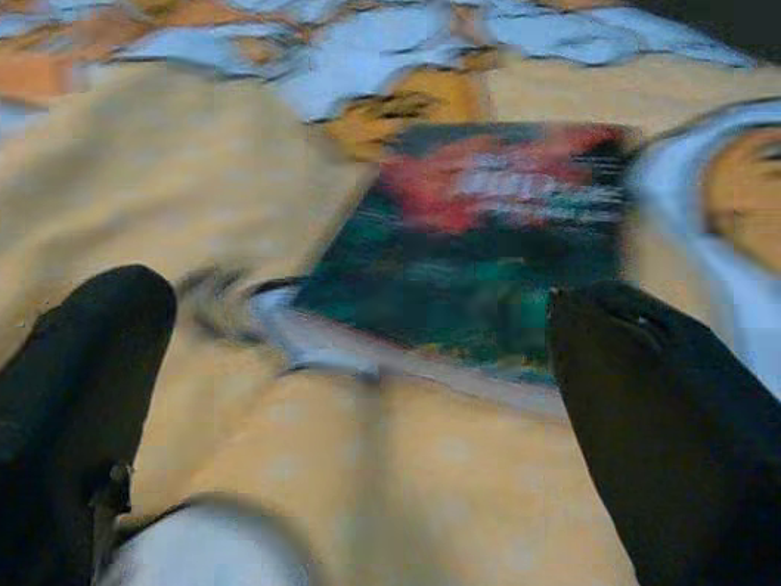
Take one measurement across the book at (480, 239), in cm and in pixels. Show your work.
Actual size: about 12.6 cm
Endpoints: (361, 203), (608, 278)
Size in pixels = sqrt((608 - 361)^2 + (278 - 203)^2) = 258 px
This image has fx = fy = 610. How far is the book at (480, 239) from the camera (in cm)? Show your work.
Distance = focal length * actual size / size in pixels = 610 * 12.6 / 258 = 29.8 cm
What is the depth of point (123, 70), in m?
0.338
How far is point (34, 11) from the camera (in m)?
0.713
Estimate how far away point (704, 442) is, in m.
0.064
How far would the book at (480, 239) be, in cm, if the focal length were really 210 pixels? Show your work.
Distance = focal length * actual size / size in pixels = 210 * 12.6 / 258 = 10.3 cm
